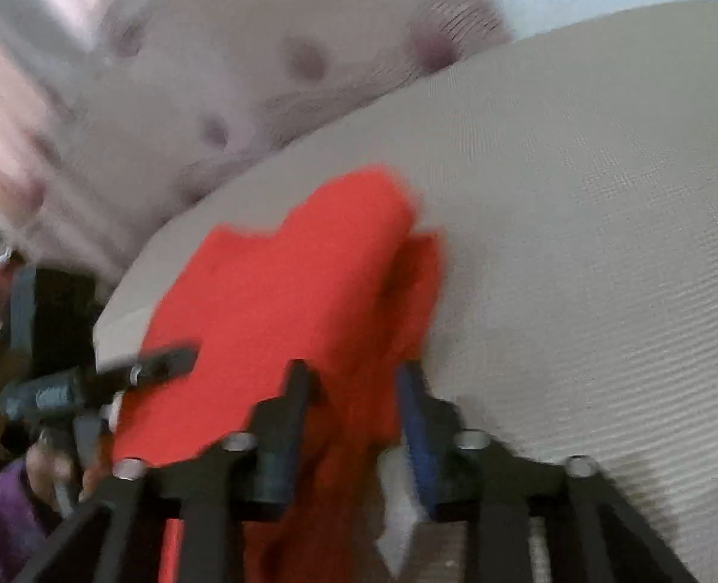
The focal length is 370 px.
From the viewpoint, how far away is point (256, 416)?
90 millimetres

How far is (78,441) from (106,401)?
72 millimetres

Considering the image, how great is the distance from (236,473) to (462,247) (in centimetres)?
16.0

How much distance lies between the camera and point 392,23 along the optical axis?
0.341m

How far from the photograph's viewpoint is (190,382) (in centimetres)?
17.2

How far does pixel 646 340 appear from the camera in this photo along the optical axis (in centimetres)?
10.3

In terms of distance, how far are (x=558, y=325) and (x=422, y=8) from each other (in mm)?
379

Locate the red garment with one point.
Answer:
[287,301]

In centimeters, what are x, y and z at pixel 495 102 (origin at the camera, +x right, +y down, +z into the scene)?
(11.6, -15.6, 26.4)

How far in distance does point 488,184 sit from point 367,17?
28.8 centimetres

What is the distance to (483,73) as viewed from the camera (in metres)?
0.308

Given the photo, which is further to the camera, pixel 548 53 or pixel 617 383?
pixel 548 53

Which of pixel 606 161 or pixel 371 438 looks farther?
pixel 606 161

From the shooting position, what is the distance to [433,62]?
0.377 metres

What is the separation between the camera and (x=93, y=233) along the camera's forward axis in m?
0.774

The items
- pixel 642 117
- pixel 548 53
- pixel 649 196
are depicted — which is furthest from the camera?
pixel 548 53

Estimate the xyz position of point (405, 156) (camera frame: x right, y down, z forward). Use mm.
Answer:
(39, -111, 289)

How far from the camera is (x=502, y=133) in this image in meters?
0.233
